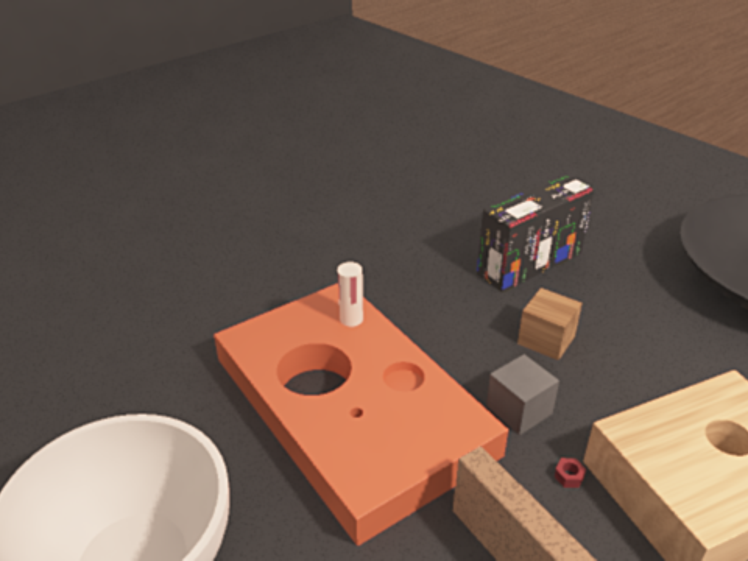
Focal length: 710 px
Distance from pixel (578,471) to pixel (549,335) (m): 0.11 metres
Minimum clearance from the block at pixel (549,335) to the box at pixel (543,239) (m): 0.04 metres
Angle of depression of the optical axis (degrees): 37°
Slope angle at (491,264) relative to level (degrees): 90°
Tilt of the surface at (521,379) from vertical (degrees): 90°
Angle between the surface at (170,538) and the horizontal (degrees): 0°
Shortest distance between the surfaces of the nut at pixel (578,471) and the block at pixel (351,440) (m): 0.03 metres
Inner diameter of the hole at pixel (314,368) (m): 0.05 metres
